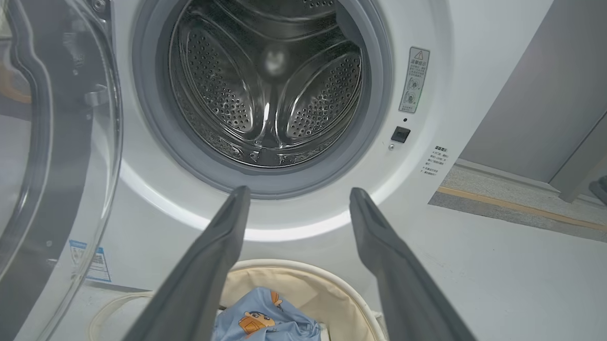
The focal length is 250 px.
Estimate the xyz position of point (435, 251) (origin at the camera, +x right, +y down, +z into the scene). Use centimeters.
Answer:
(48.0, 29.3, 90.3)

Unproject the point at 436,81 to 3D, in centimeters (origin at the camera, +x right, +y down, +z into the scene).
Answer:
(17.2, -11.5, 31.7)

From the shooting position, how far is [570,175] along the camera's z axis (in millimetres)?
1313

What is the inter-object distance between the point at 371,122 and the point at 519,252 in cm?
111.6

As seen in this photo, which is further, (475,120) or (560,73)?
(560,73)

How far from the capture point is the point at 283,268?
466 millimetres

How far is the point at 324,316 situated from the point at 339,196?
262mm

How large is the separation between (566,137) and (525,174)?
26.8cm

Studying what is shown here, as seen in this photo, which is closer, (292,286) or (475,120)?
(475,120)

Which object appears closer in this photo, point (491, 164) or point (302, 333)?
point (302, 333)

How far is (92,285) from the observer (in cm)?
52.8

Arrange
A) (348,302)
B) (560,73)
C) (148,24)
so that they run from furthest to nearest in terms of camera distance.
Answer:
(560,73) > (348,302) > (148,24)

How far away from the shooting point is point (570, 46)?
3.285 ft

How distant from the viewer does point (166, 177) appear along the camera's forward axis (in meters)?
0.388

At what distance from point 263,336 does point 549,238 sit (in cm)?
148.8

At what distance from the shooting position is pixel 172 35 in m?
0.291

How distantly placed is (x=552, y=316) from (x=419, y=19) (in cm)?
104.8

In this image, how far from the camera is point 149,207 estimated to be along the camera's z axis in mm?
398

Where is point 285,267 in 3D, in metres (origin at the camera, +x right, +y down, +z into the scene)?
(-0.034, 0.180, 0.467)

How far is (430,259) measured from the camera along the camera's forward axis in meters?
0.852

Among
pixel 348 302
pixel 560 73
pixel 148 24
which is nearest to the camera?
pixel 148 24

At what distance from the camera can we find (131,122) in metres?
0.328

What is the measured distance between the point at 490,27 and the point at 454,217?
1027mm
